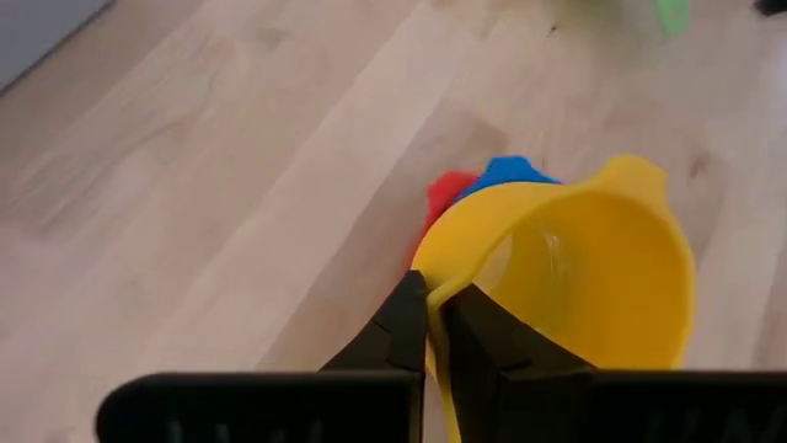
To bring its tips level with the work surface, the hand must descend 3.6 in.
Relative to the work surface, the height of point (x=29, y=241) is 0.0 in.
